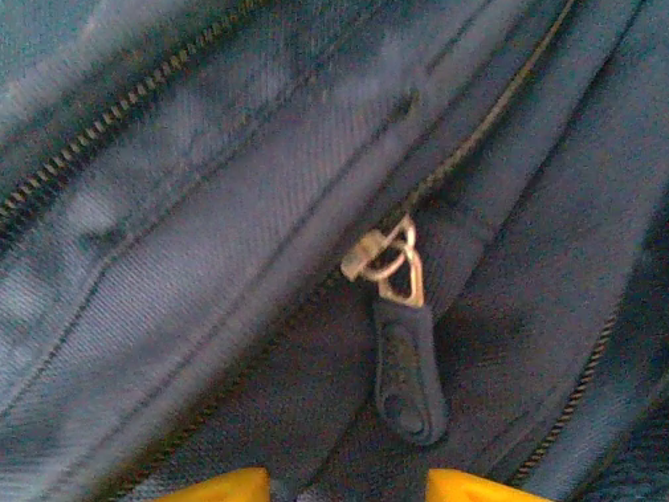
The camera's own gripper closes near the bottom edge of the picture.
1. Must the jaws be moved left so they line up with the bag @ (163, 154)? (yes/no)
Yes
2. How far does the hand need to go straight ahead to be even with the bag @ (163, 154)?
0.007m
